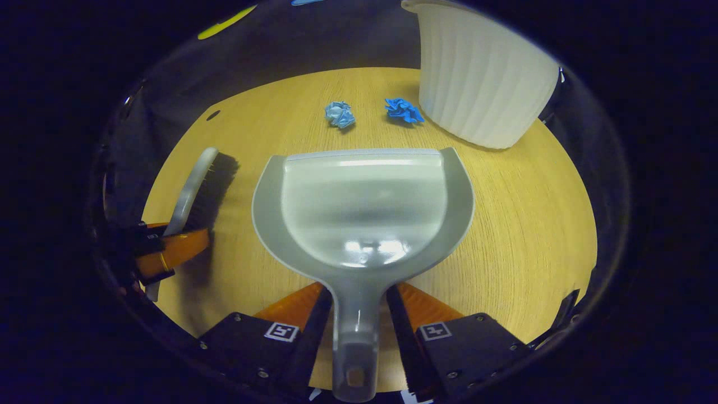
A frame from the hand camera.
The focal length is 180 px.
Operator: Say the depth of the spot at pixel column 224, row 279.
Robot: ~14.9 cm
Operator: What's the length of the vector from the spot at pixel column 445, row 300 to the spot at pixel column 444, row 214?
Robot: ~9.0 cm
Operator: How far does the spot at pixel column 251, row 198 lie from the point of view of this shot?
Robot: ~19.1 cm
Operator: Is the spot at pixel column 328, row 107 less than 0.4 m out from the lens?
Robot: yes
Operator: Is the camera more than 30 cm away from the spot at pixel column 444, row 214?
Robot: no
